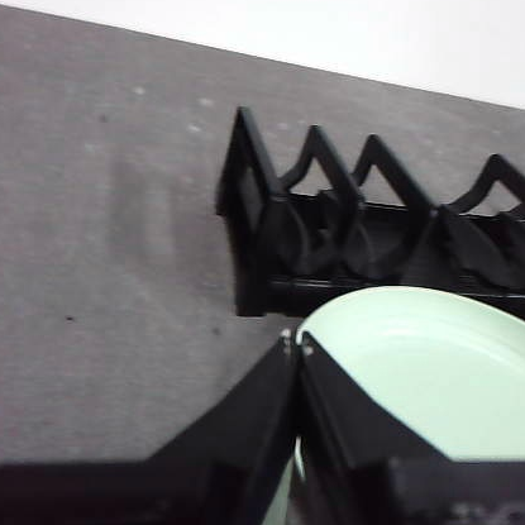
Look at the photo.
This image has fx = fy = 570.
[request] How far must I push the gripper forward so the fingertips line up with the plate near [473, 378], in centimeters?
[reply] 16.1
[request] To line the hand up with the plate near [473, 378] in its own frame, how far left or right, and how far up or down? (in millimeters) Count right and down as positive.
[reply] +100, +118
